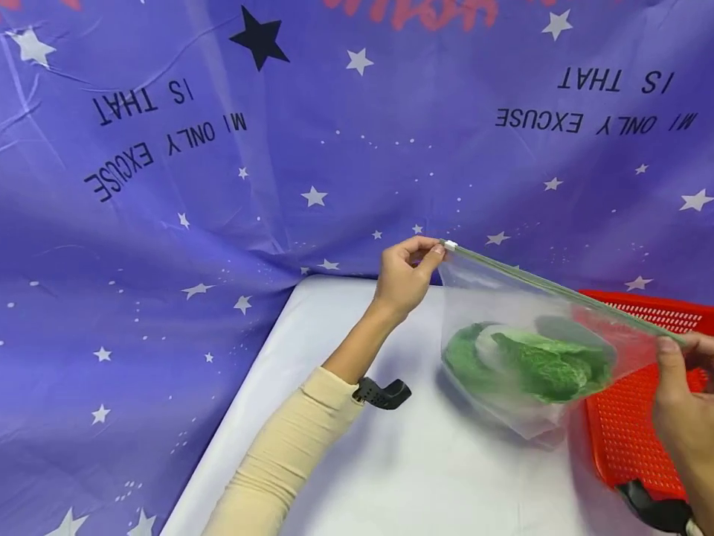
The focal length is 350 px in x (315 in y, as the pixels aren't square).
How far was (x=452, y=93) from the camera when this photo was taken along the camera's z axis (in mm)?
457

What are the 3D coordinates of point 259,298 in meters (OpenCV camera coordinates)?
(-0.191, 0.068, 0.728)

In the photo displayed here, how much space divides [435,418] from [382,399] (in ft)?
0.678

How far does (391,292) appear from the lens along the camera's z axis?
402 mm

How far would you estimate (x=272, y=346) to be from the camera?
67.3cm

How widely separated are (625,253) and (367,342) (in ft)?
1.814

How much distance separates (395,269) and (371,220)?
26.4 centimetres

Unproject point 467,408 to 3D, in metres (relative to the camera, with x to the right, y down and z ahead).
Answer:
(0.178, 0.253, 0.547)

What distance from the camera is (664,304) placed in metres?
0.555

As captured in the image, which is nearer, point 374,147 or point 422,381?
point 374,147

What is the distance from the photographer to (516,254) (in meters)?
0.662

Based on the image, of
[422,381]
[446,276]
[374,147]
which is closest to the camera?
[446,276]

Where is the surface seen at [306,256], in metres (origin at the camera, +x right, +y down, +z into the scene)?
(-0.102, -0.027, 0.739)

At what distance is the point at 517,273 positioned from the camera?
0.361 metres

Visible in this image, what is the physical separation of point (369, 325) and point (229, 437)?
349mm

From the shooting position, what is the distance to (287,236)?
2.211 feet

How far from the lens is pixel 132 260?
17.15 inches

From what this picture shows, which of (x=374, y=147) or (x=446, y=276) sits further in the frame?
(x=374, y=147)

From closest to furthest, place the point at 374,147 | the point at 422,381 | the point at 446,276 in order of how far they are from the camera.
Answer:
the point at 446,276
the point at 374,147
the point at 422,381

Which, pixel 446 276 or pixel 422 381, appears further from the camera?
pixel 422 381

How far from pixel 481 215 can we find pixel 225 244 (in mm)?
433

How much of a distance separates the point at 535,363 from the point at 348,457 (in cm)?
33.3

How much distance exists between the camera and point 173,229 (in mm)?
456
